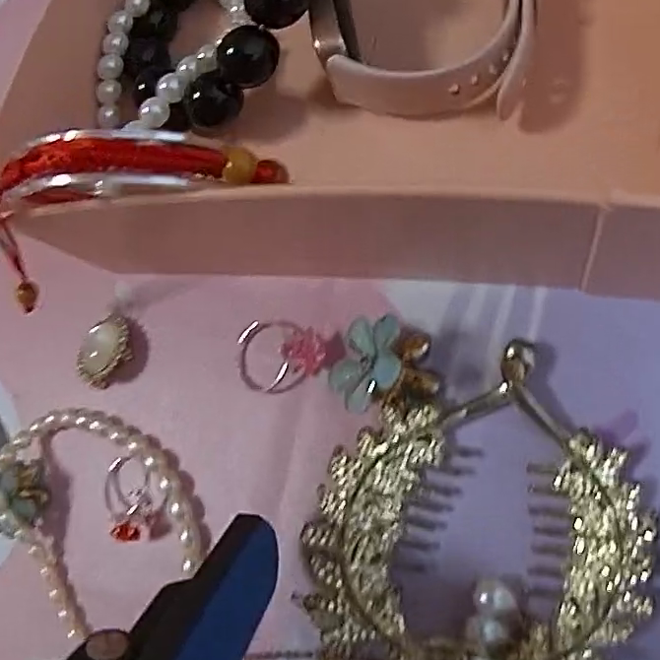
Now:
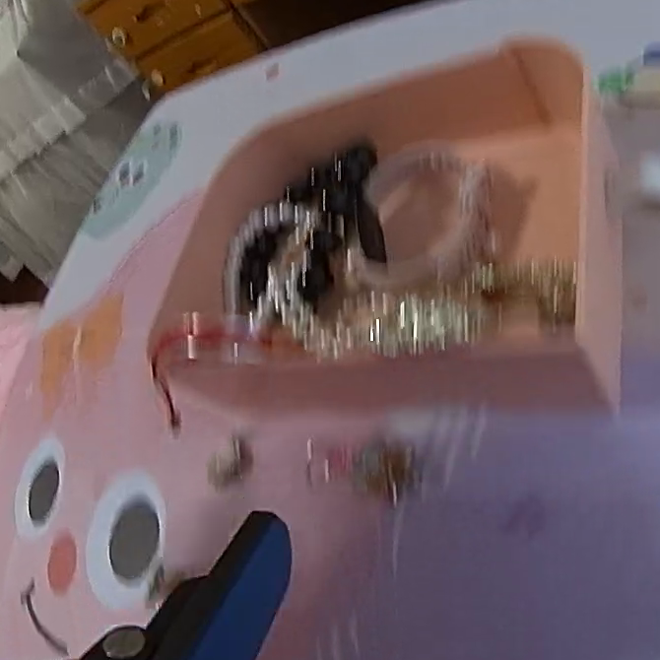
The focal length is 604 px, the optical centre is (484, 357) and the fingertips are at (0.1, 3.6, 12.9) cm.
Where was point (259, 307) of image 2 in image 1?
[152, 112]
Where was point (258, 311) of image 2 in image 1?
[150, 118]
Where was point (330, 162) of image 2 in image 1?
out of view
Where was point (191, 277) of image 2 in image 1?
[46, 74]
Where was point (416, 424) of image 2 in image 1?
[427, 302]
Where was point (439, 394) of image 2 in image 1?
[467, 260]
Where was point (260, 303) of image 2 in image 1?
[153, 106]
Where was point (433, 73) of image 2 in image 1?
out of view
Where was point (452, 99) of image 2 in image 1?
out of view
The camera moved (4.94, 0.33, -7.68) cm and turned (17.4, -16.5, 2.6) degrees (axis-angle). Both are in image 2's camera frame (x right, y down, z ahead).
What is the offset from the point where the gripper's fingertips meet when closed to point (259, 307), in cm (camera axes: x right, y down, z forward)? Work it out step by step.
In image 1: (152, 112)
Lens distortion: too large to triangulate
Estimated depth ≈ 23.0 cm
Right of the camera ≈ -9.0 cm
Down from the camera ≈ -2.0 cm
From the fingertips = (right, down, depth) − fingertips = (-9.0, -2.0, 23.0) − (0.1, 3.6, 12.9) = (-9.1, -5.6, 10.1) cm
Is that point where the fingertips would close? no
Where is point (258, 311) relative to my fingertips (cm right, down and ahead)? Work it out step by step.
In image 1: (150, 118)
Lens distortion: too large to triangulate
Estimated depth ≈ 23.0 cm
Right of the camera ≈ -9.1 cm
Down from the camera ≈ -1.8 cm
From the fingertips = (right, down, depth) − fingertips = (-9.1, -1.8, 23.0) − (0.1, 3.6, 12.9) = (-9.2, -5.4, 10.1) cm
Is that point where the fingertips would close? no
